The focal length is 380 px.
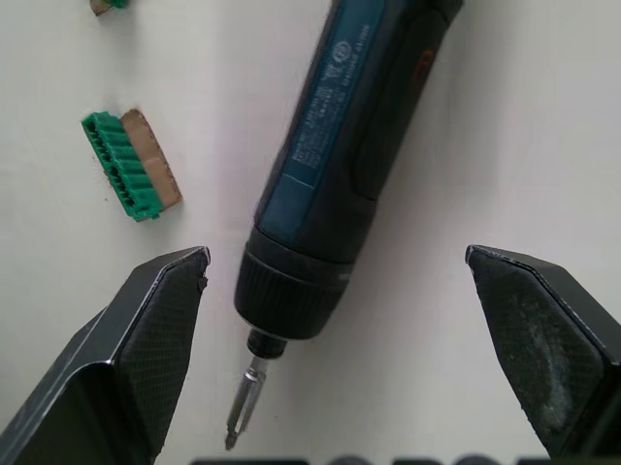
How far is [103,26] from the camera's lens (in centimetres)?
15.4

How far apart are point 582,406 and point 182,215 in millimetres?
141

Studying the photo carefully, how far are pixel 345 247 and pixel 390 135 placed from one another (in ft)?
0.12

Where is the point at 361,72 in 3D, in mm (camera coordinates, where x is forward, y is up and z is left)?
(103, 43, -14)

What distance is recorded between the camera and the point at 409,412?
0.14 meters

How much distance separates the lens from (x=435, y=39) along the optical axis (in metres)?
0.10

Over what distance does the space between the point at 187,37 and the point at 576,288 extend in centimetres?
14.9

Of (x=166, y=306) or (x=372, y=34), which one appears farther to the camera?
(x=372, y=34)

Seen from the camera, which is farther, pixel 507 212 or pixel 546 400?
pixel 507 212

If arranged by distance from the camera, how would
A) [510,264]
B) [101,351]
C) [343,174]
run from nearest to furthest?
[101,351], [510,264], [343,174]

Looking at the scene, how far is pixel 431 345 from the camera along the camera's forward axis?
5.24 inches

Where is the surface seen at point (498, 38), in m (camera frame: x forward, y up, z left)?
(0.117, 0.060, -0.059)

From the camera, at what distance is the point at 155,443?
0.07 m

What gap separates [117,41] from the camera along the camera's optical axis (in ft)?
0.50

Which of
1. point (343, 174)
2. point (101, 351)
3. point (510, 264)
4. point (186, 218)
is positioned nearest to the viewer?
point (101, 351)

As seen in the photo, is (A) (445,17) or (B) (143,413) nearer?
(B) (143,413)

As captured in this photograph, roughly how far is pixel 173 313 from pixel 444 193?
94mm

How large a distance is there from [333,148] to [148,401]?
7.6 centimetres

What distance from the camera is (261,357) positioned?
0.445 ft

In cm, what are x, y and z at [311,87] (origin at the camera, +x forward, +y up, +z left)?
(10.9, 4.1, 0.0)

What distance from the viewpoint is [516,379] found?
0.08 m

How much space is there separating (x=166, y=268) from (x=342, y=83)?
67mm

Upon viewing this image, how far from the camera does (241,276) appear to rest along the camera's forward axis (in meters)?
0.13
